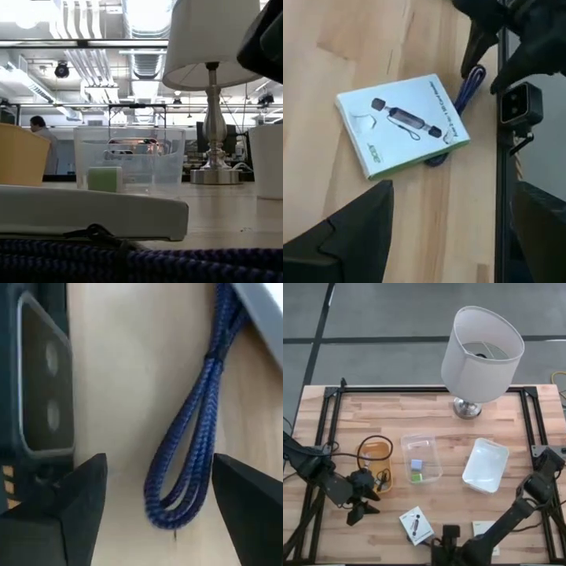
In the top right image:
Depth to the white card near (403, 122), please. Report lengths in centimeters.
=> 30.8
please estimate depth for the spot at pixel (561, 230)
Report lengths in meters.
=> 0.074
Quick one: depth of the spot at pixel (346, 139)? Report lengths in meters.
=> 0.298
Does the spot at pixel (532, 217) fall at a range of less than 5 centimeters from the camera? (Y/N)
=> N
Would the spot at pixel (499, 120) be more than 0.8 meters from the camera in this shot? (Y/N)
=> N
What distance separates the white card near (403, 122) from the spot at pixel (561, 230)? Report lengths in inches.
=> 9.6
